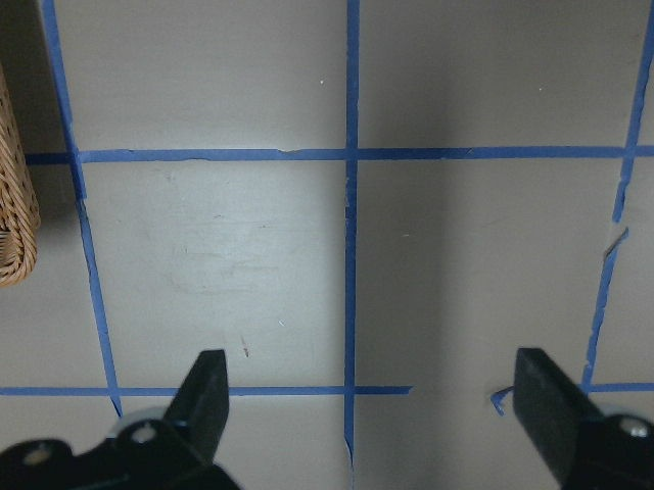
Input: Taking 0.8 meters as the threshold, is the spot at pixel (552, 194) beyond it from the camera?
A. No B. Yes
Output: A. No
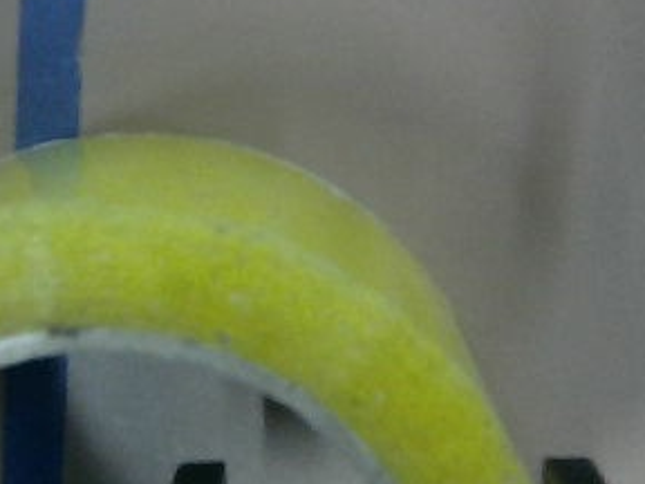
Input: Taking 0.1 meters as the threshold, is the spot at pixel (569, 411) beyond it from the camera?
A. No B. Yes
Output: B. Yes
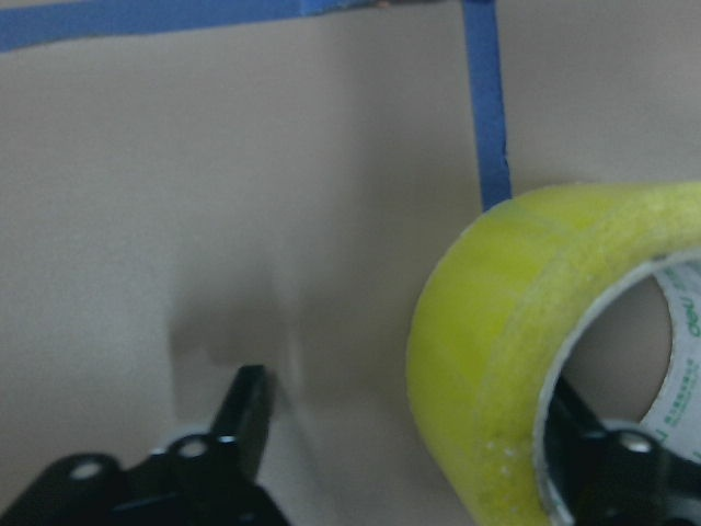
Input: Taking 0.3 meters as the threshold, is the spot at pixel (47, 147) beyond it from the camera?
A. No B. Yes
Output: A. No
